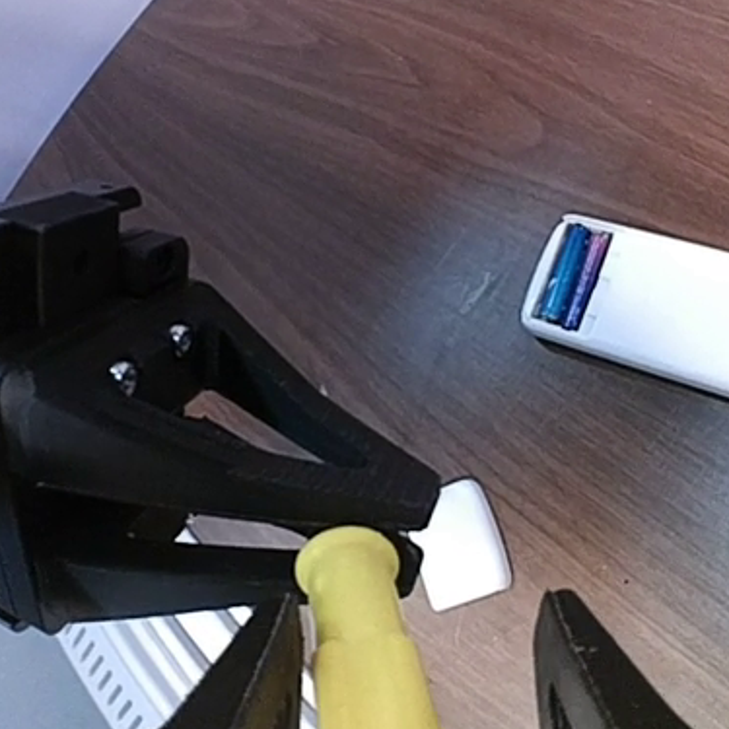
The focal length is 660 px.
Operator: Someone told to hand over the right one of the yellow screwdriver at pixel (x=362, y=636) and the blue batteries at pixel (x=572, y=282), as seen in this photo, gives the yellow screwdriver at pixel (x=362, y=636). Was that wrong?
Robot: yes
Operator: To grab the yellow screwdriver at pixel (x=362, y=636) from the side while staying clear of the blue batteries at pixel (x=572, y=282), approach from its right or left side, camera's view?
Robot: left
Operator: If both were the same real size, which would look smaller in the photo: the yellow screwdriver at pixel (x=362, y=636) or the blue batteries at pixel (x=572, y=282)?
Robot: the blue batteries
